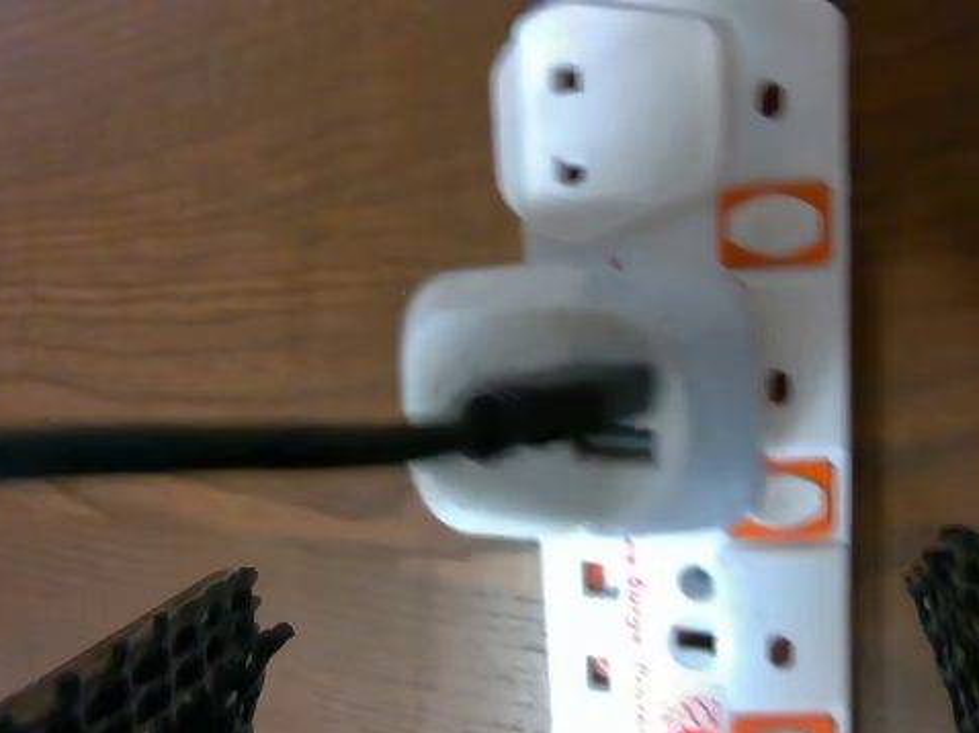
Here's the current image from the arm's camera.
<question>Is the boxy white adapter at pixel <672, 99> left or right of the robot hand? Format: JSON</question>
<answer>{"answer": "right"}</answer>
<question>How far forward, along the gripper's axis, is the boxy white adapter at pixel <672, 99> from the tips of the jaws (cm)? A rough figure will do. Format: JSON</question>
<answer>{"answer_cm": 6}</answer>
